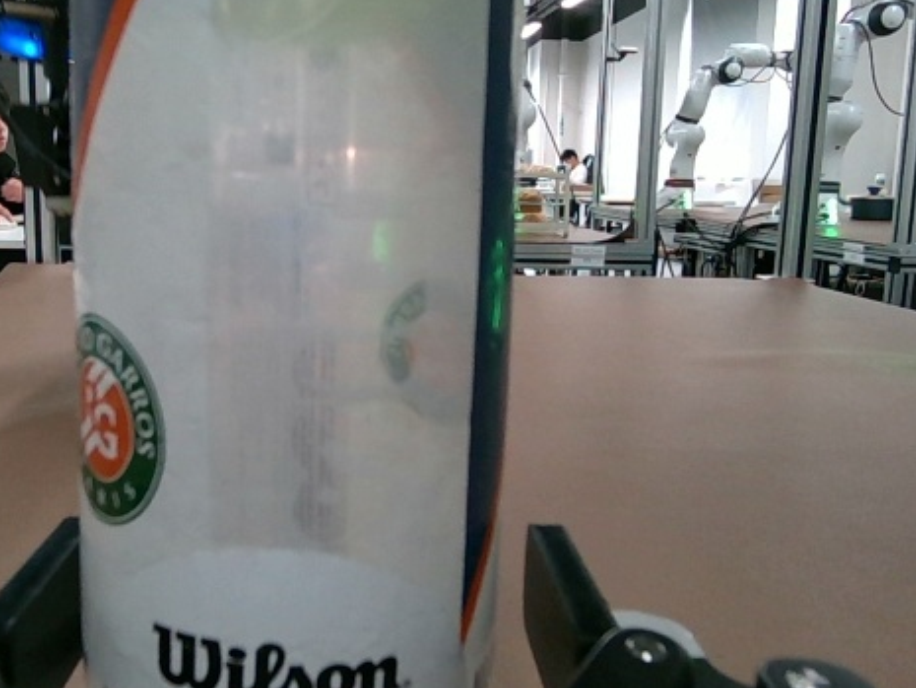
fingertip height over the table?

7.0 cm

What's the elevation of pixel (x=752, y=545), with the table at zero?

0.0 cm

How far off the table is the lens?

15.5 cm

